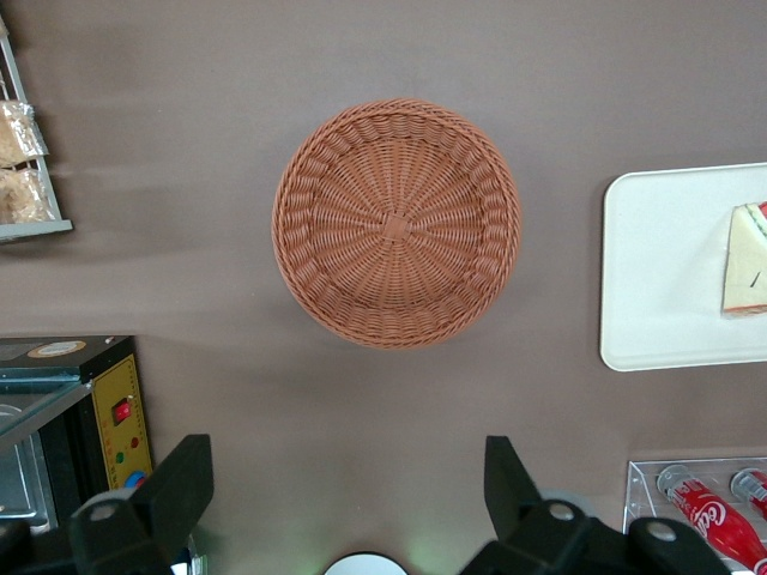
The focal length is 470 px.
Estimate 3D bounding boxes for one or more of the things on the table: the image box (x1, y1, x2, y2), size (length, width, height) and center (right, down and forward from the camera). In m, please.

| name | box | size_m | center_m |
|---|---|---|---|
| round wicker basket | [272, 99, 521, 349] | [0.283, 0.283, 0.059] | [0.015, -0.072, 0.574] |

